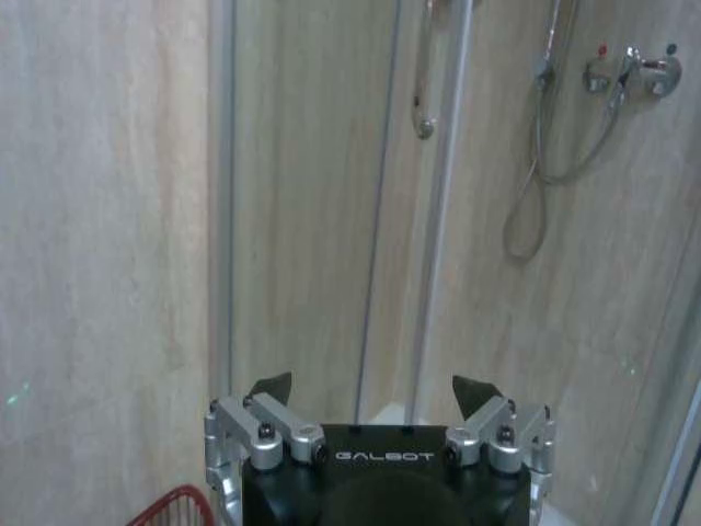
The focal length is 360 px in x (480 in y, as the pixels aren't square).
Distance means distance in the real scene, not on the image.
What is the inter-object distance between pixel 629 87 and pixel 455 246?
0.575m

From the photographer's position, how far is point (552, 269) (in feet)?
3.580

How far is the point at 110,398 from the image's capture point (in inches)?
24.89

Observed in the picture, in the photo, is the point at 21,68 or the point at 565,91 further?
the point at 565,91

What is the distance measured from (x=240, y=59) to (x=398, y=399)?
44.42 inches

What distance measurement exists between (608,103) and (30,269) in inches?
50.71

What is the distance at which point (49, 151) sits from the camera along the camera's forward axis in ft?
1.638

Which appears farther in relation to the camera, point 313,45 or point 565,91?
point 565,91

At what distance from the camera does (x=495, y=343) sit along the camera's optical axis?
121.9 centimetres

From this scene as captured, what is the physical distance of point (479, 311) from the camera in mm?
1237

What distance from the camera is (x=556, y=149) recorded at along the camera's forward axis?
1049 millimetres

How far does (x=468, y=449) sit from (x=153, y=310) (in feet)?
2.198

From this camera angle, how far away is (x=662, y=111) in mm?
908

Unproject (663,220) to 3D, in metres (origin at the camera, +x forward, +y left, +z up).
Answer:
(0.932, -0.809, 0.094)

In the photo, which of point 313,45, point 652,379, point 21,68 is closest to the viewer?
point 21,68

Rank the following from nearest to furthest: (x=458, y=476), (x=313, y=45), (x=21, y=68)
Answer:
(x=458, y=476) → (x=21, y=68) → (x=313, y=45)

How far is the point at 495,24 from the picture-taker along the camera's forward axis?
1102 mm

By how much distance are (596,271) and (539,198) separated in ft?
0.727

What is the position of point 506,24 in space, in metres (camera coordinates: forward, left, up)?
(1.083, -0.463, 0.557)

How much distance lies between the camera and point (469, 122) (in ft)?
3.868

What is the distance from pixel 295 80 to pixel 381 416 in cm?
105.2

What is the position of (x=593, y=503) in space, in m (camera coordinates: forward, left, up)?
(1.102, -0.739, -0.546)

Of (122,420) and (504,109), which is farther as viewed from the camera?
(504,109)
